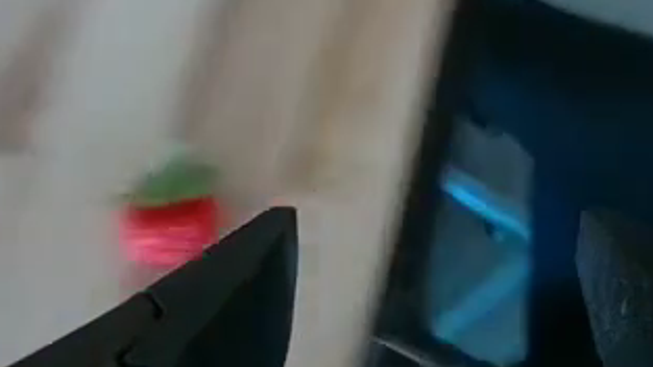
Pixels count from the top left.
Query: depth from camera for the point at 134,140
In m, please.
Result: Around 0.226 meters
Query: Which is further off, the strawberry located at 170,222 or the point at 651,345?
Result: The strawberry located at 170,222
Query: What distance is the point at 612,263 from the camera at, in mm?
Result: Around 92 millimeters
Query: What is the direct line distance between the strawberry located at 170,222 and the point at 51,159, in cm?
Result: Around 4.1 centimeters
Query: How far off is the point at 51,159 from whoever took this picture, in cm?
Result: Around 21.9 centimeters
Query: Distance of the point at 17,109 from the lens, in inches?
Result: Around 8.5 inches
